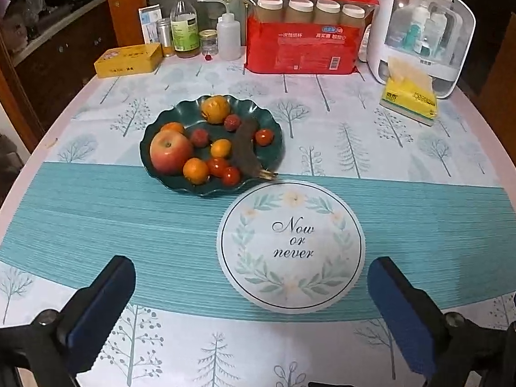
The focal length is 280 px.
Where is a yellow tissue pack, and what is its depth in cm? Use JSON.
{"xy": [408, 95], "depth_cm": 52.3}
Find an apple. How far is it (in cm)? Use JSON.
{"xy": [171, 148], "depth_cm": 40.1}
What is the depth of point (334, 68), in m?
0.644
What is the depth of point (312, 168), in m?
0.452
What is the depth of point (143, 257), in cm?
34.9
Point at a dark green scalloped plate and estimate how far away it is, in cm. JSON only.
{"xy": [186, 111], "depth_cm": 52.4}
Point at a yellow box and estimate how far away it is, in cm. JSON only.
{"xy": [140, 58], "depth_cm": 64.4}
